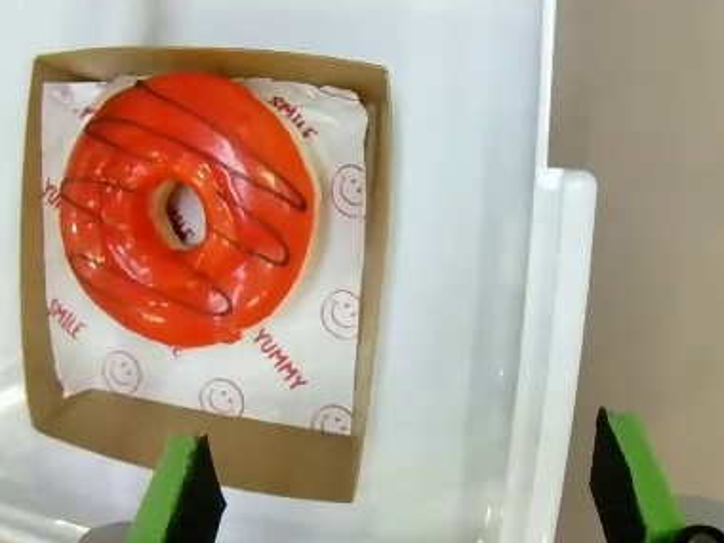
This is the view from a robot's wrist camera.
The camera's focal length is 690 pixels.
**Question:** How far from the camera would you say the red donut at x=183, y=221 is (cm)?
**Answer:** I'd estimate 22.8 cm.

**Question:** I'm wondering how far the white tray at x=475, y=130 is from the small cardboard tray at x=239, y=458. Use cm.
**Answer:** Estimated: 14.6 cm.

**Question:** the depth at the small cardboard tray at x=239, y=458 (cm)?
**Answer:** 24.9 cm from the camera.

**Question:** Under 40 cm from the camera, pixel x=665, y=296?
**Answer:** Yes

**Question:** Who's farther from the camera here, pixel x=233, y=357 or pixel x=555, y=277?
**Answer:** Pixel x=233, y=357 is more distant.

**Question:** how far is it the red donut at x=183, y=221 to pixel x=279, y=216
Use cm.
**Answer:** Around 3.8 cm, point to point.

